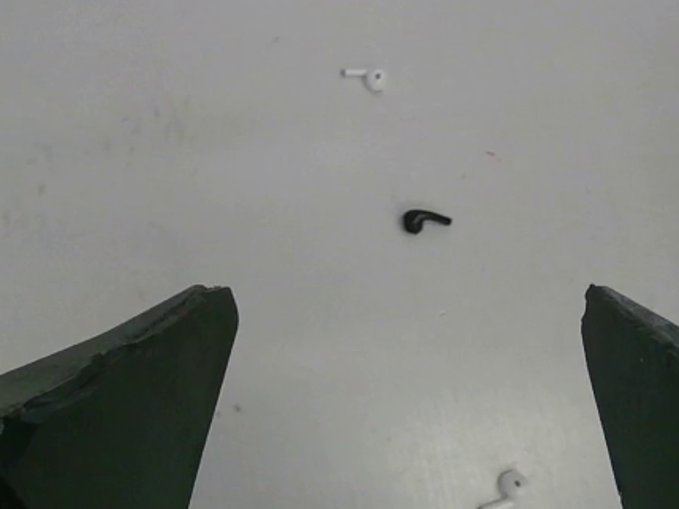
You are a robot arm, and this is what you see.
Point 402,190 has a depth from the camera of 415 mm.
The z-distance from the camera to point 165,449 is 118 mm.
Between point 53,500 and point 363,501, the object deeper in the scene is point 363,501.
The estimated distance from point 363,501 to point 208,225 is 190 mm.
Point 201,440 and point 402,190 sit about 298 mm from each other.
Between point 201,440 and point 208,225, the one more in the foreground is point 201,440.
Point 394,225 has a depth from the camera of 407 mm.
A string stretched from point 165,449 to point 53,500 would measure 35 mm.
